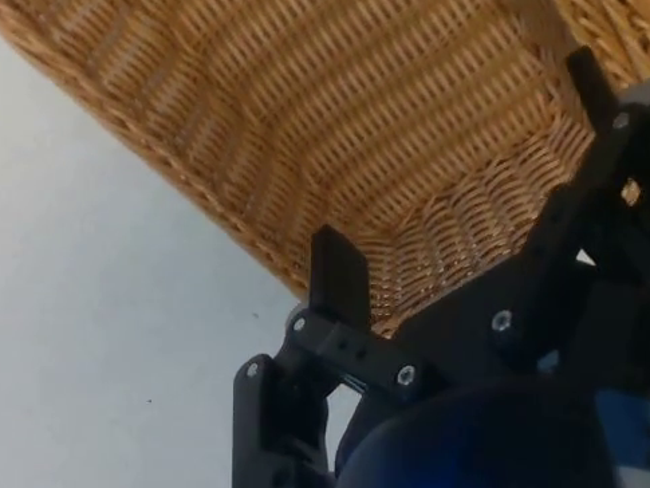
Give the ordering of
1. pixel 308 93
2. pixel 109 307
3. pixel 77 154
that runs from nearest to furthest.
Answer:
pixel 308 93 → pixel 77 154 → pixel 109 307

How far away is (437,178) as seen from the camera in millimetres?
447

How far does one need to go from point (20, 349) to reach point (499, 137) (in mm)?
333

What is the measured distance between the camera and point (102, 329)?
529 mm

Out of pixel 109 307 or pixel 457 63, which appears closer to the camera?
pixel 457 63

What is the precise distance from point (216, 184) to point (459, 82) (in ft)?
0.432

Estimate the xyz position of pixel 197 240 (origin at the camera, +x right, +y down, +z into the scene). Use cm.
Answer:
(-7.5, -0.2, 48.3)

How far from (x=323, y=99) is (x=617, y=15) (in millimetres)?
148

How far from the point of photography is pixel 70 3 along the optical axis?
14.16 inches

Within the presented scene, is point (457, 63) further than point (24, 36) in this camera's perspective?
Yes

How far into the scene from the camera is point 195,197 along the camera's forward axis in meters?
0.390

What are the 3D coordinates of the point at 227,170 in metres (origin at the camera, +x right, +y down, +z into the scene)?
(-0.048, -0.036, 0.402)

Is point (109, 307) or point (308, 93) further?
point (109, 307)

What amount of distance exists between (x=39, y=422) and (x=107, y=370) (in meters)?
0.078

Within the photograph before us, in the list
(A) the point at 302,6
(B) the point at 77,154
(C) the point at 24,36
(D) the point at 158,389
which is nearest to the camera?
(C) the point at 24,36

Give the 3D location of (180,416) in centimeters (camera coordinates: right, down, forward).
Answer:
(-10.4, 12.4, 58.6)

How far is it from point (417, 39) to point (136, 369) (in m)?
0.296

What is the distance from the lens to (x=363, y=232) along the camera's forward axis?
46.2 centimetres

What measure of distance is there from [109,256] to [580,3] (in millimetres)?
299

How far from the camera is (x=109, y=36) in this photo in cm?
37.1

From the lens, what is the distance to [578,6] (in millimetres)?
332

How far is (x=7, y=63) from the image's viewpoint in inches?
16.16

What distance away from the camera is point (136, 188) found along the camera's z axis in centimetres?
45.9
